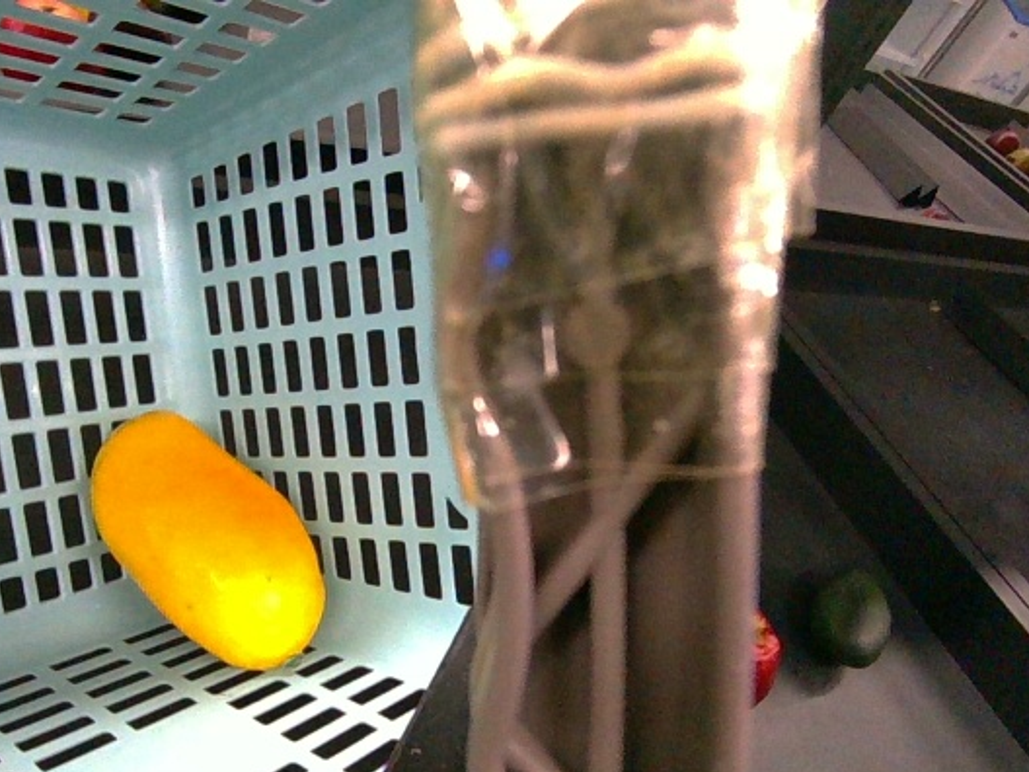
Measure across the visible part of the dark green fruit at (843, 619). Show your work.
True size ≈ 6.9 cm
Edges: (811, 619), (889, 619)
Size in pixels = 889 − 811 = 78 px
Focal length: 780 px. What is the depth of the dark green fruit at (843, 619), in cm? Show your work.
Distance = focal length × true size / size in pixels = 780 × 6.9 / 78 = 69.0 cm
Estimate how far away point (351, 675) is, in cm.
29.1
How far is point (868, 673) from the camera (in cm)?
70.7
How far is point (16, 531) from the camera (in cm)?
29.7
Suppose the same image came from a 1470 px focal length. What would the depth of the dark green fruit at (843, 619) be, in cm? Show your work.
Distance = focal length × true size / size in pixels = 1470 × 6.9 / 78 = 130.0 cm
